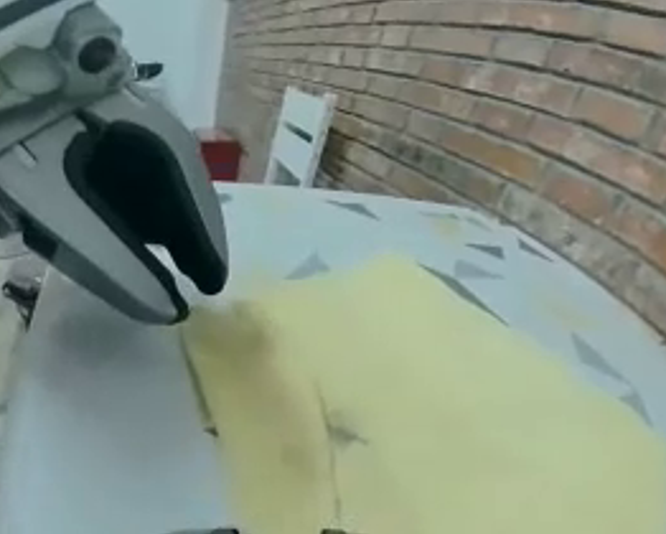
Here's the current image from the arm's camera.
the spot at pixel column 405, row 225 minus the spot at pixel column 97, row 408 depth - 33.7 cm.
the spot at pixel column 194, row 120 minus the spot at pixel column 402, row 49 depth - 160.9 cm.
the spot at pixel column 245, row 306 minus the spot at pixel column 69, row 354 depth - 7.6 cm.
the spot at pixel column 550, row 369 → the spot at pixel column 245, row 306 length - 22.4 cm.
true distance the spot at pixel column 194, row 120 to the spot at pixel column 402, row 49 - 199.9 cm.
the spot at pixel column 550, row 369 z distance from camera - 26.2 cm.
